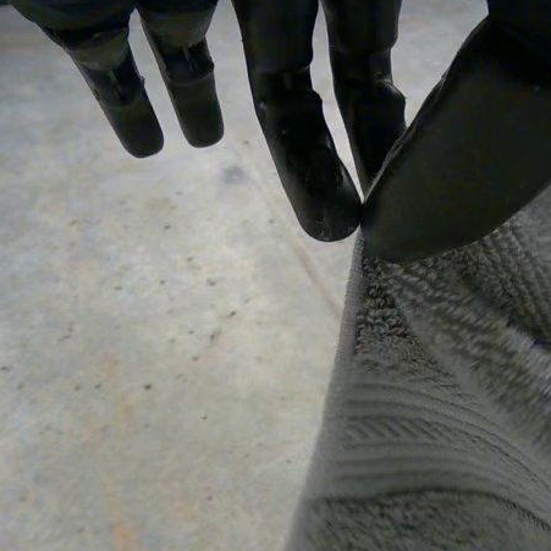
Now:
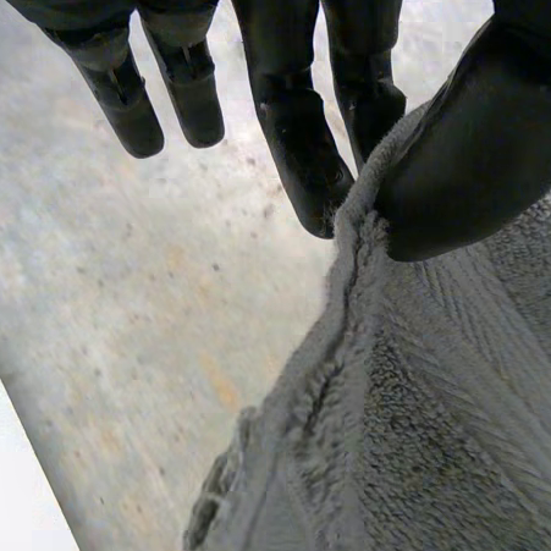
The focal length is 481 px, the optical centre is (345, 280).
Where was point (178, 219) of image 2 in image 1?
[123, 329]
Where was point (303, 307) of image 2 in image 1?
[228, 444]
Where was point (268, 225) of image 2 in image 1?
[212, 349]
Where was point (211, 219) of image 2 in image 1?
[156, 334]
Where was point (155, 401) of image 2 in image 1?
[37, 532]
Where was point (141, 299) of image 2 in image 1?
[58, 409]
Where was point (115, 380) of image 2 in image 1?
[0, 500]
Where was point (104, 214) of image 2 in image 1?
[49, 312]
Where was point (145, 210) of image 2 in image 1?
[92, 315]
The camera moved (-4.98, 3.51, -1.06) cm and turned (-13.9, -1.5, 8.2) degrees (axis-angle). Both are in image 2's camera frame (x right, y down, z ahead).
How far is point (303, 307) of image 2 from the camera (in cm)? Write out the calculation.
Match in image 1: (228, 444)
Lens distortion: small
Without the rotation = (228, 444) rotated by (13.9, 1.5, -8.2) degrees = (262, 334)
Shift in x = 262 - 303 = -41 px
Pixels from centre = 262 - 345 = -83 px
Depth = (focal length × move right - pixels from centre × move ahead) / shift = (481 × (-4.98) - (-83) × (-1.06)) / (-41) = (-2395.38 - 87.98) / (-41) = -2483.36 / (-41) = 60.6 cm
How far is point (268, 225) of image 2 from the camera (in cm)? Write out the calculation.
Match in image 1: (212, 349)
Lens distortion: small
Without the rotation = (212, 349) rotated by (13.9, 1.5, -8.2) degrees = (229, 249)
Shift in x = 229 - 268 = -39 px
Pixels from centre = 229 - 345 = -116 px
Depth = (focal length × move right - pixels from centre × move ahead) / shift = (481 × (-4.98) - (-116) × (-1.06)) / (-39) = (-2395.38 - 122.96) / (-39) = -2518.34 / (-39) = 64.6 cm
